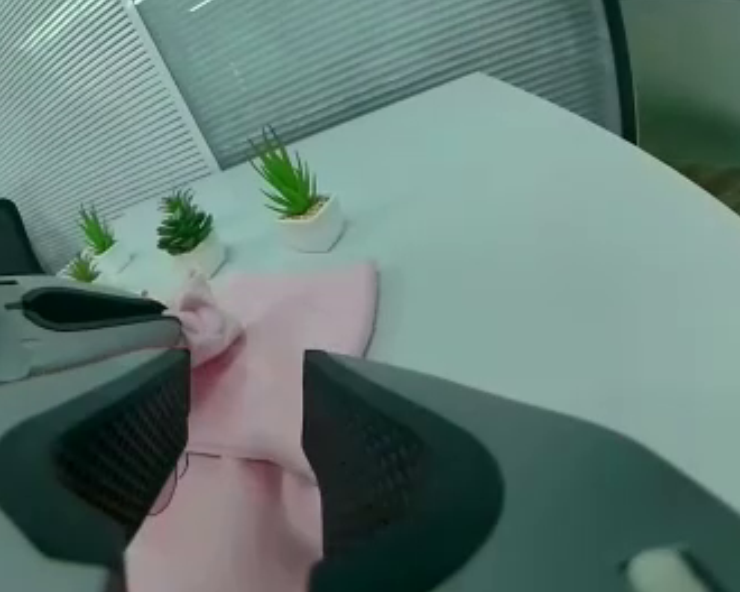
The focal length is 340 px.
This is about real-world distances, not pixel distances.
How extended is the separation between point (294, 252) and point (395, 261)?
11.8cm

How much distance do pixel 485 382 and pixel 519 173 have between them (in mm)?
224

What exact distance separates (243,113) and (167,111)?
0.723 feet

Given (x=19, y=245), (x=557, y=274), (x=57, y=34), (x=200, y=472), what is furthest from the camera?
(x=19, y=245)

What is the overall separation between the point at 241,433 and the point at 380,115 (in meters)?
0.635

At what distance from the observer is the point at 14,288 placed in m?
0.124

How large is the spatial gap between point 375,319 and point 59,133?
1150 mm

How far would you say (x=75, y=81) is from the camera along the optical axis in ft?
1.892

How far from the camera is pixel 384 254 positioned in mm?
313

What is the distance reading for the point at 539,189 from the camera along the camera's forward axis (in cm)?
30.5

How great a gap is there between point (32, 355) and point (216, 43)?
2.681ft

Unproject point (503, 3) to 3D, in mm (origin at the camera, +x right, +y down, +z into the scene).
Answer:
(357, -605, 604)

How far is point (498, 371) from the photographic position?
0.673ft

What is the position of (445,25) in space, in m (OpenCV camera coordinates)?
(0.213, -0.570, 0.629)

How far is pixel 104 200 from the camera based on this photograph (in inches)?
33.64

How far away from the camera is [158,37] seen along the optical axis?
551 millimetres

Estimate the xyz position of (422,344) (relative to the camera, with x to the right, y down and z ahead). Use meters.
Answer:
(0.034, 0.031, 0.234)

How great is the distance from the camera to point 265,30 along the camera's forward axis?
589 millimetres

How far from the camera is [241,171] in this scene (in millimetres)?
691

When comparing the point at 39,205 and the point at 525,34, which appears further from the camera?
the point at 39,205

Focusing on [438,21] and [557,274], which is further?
[438,21]

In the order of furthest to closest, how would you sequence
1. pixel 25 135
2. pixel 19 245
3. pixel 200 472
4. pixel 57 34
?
pixel 19 245
pixel 25 135
pixel 57 34
pixel 200 472
